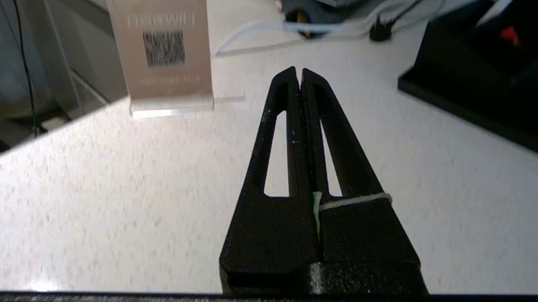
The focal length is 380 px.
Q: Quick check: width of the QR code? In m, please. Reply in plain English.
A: Somewhere near 0.042 metres.
